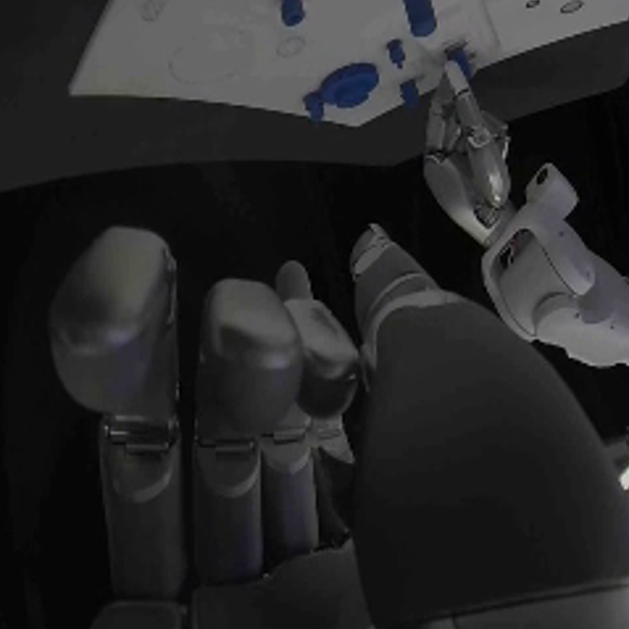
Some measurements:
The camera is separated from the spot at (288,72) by 0.294 m.
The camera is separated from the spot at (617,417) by 1.031 m.
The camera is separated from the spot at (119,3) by 0.152 m.
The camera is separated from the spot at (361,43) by 0.277 m.
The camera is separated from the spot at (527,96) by 0.516 m.
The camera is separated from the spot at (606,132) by 1.054 m.
